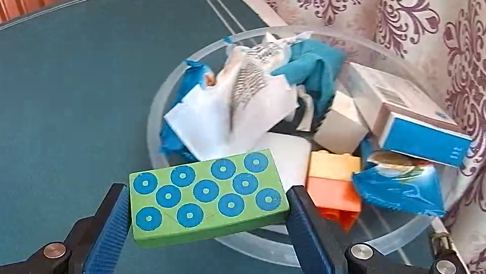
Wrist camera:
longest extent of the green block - 59 millimeters
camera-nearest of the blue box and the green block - the green block
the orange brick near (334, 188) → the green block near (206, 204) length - 84 millimeters
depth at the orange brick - 156 millimeters
